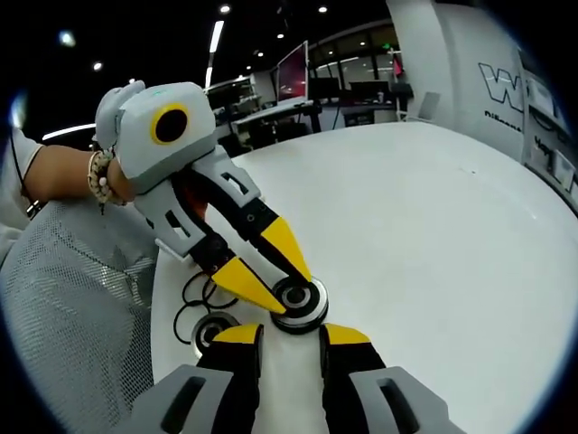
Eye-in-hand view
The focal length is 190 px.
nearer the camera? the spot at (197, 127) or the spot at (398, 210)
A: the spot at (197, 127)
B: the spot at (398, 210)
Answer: A
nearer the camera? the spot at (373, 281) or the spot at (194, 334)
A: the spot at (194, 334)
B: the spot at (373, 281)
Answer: A
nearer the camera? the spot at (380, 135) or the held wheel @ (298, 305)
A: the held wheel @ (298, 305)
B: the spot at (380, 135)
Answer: A
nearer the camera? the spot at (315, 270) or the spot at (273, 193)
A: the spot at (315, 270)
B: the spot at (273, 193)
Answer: A
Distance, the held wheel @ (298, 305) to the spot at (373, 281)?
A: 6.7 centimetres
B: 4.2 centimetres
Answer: A
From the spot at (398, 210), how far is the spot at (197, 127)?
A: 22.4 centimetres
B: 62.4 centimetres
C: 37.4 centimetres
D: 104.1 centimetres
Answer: A
